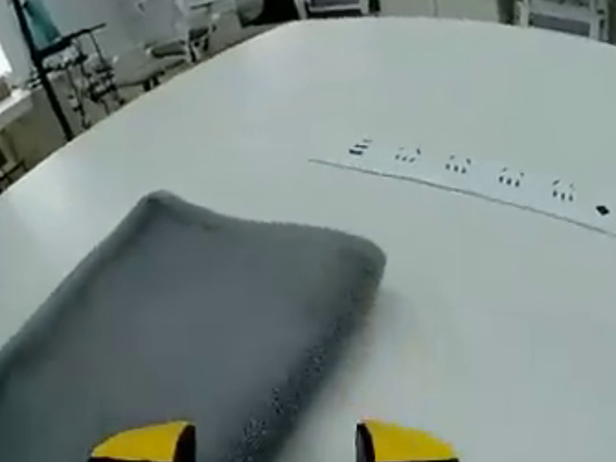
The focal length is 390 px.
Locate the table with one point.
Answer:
(611, 358)

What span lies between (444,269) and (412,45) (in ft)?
1.58

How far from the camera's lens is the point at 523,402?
0.458 feet

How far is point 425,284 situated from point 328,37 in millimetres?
616

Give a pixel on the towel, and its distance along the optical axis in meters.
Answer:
[151,339], 0.183 meters

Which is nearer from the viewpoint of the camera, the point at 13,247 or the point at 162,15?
the point at 13,247

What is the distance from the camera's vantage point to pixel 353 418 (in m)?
0.15

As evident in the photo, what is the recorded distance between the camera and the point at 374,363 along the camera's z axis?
0.562 feet

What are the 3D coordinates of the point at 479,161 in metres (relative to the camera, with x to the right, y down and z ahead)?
(0.134, -0.055, 0.281)

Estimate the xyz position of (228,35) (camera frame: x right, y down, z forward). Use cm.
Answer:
(-56.4, -150.4, 268.2)

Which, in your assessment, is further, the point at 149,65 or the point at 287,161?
the point at 149,65

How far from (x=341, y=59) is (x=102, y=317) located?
493 millimetres

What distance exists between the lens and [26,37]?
3.991ft

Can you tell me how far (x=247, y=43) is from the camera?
0.79 m

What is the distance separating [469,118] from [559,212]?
0.15 m

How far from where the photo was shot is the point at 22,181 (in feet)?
1.55

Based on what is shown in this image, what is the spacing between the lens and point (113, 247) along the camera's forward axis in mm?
236

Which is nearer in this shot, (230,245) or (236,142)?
(230,245)

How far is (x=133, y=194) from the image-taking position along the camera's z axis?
34.4 cm
